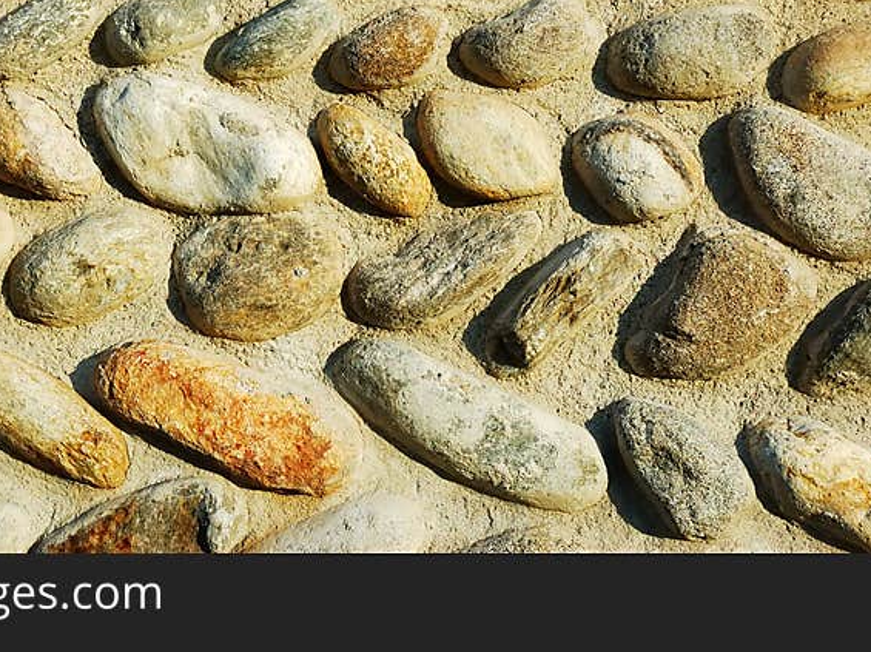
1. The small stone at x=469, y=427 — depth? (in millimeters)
1104 millimetres
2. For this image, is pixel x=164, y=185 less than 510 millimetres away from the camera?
nope
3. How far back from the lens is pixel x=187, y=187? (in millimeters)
1129 millimetres
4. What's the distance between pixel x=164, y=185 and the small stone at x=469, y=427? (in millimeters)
231 millimetres
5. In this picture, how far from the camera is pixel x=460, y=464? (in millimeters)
1104 millimetres
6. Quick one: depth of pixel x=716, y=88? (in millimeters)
1123 millimetres
